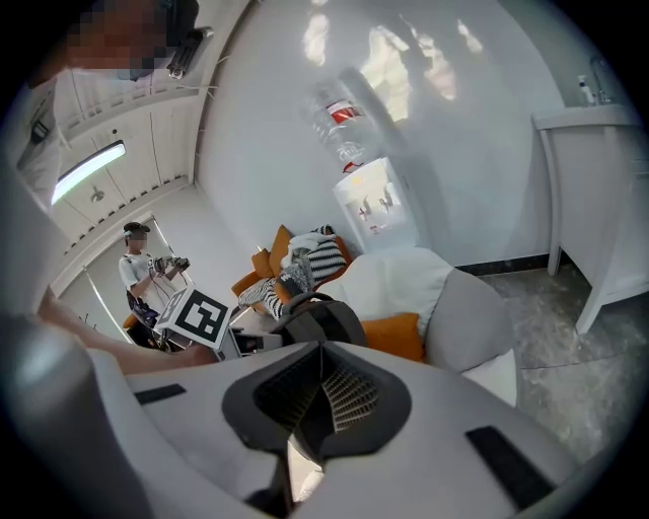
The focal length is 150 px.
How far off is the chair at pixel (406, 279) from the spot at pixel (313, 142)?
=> 39.6 in.
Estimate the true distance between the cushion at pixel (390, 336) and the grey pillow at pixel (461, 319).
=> 9.1 in.
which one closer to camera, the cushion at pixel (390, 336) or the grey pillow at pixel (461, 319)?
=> The grey pillow.
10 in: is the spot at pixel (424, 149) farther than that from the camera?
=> Yes.
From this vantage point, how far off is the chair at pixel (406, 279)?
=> 19.2 in.
